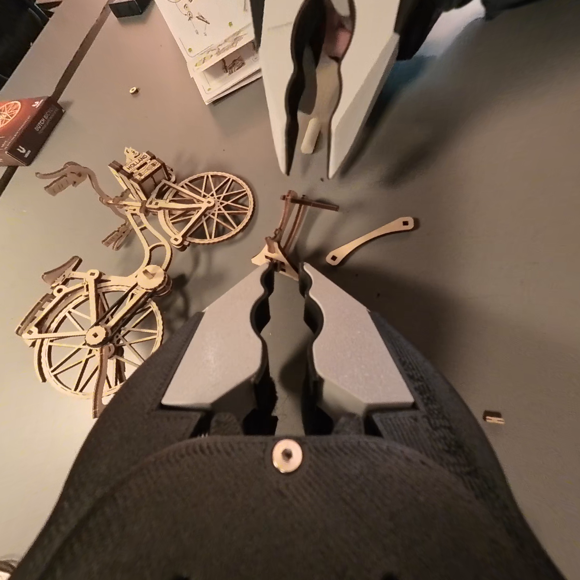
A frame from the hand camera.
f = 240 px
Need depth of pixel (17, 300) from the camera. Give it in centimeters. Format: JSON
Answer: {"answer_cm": 22.0}
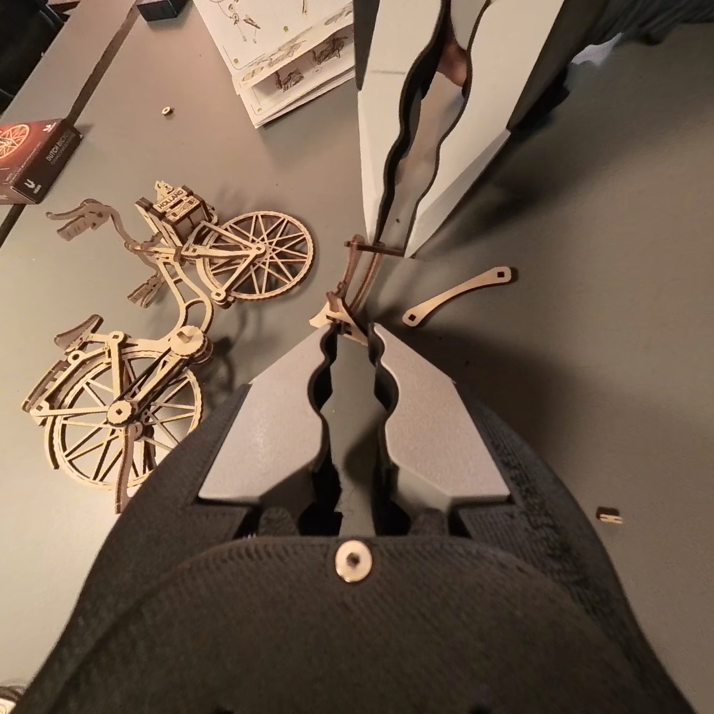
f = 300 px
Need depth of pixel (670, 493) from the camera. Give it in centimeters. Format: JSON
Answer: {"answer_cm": 10.7}
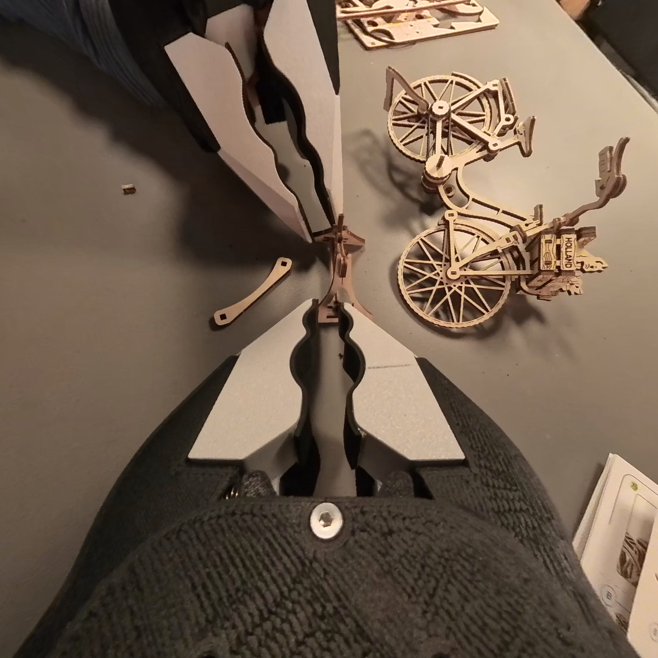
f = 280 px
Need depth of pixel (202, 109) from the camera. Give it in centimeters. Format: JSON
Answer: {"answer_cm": 12.6}
